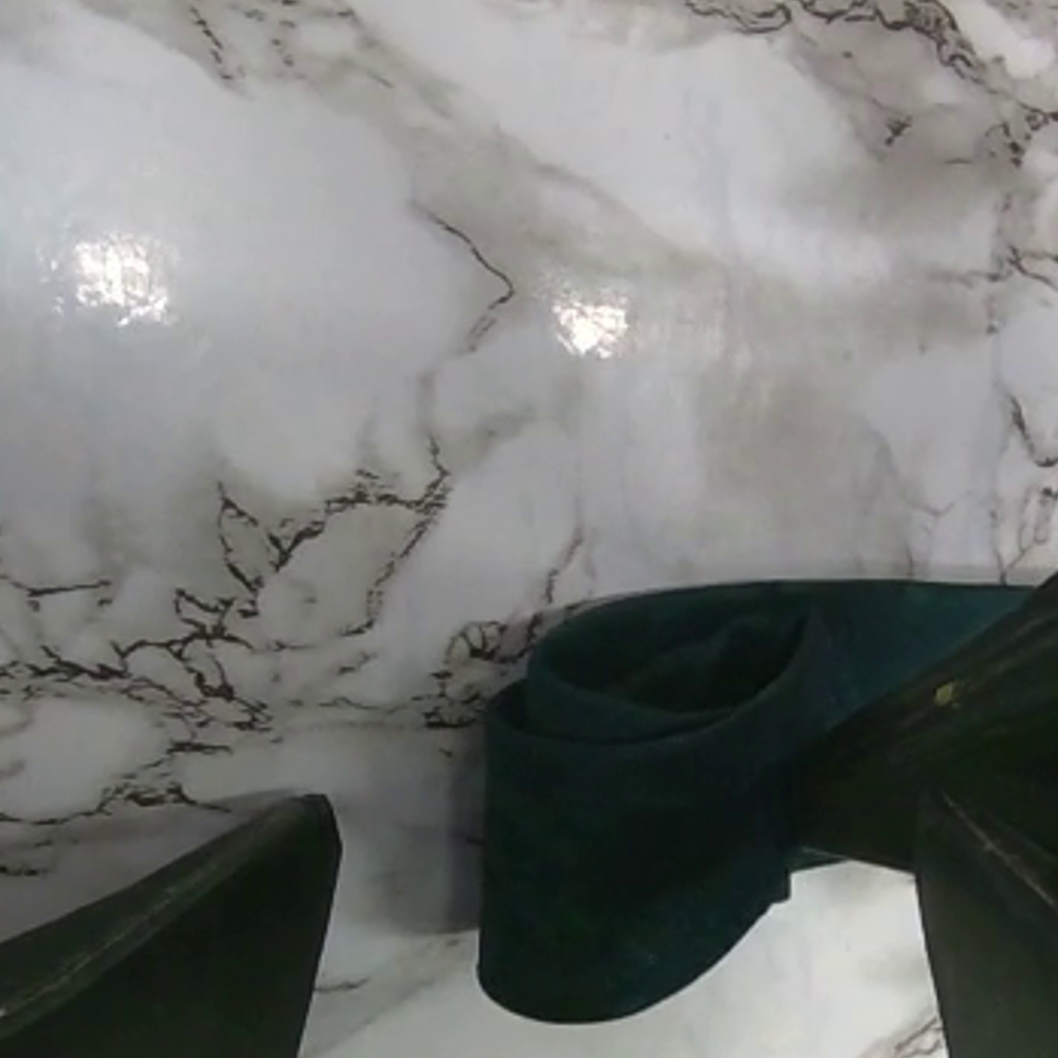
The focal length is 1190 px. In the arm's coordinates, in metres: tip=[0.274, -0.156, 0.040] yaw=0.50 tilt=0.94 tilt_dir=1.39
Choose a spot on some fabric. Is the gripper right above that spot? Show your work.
Fabric: pixel (653, 729)
Where the gripper would land: (615, 824)
Error right in the picture ≈ 0.004 m
Error up in the picture ≈ 0.012 m
Picture right, in the arm's axes = (cos(yaw), sin(yaw)) = (cos(0.50), sin(0.50)) = (0.878, 0.479)
Picture up, in the arm's axes = (-sin(yaw), cos(yaw)) = (-0.479, 0.878)
Move = error right · picture right + error up · picture up = 0.004 · (0.878, 0.479) + 0.012 · (-0.479, 0.878) = (-0.002, 0.012) m
Goal = tip + move = (0.274, -0.156) + (-0.002, 0.012) = (0.272, -0.144) m
Length of the move = √((-0.002)² + 0.012²) = 0.012 m
Lined up (within 0.02 m)? 0.012 < 0.02, so yes
